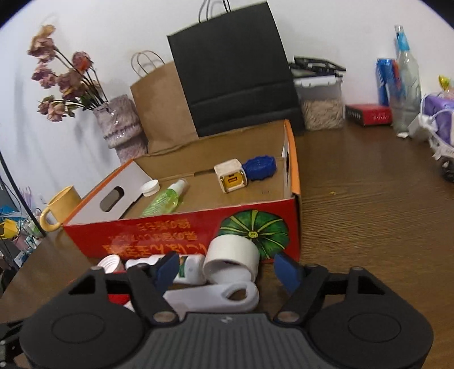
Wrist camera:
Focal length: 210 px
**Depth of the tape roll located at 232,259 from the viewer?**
15.5 centimetres

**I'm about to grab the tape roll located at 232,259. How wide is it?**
4.4 centimetres

